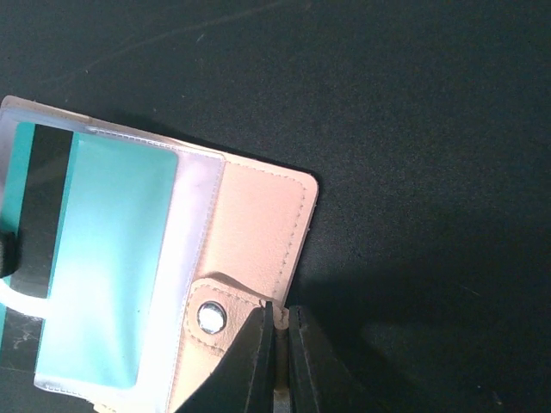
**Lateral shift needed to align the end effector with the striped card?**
85 mm left

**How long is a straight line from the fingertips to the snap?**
24 mm

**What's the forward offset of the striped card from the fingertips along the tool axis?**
29 mm

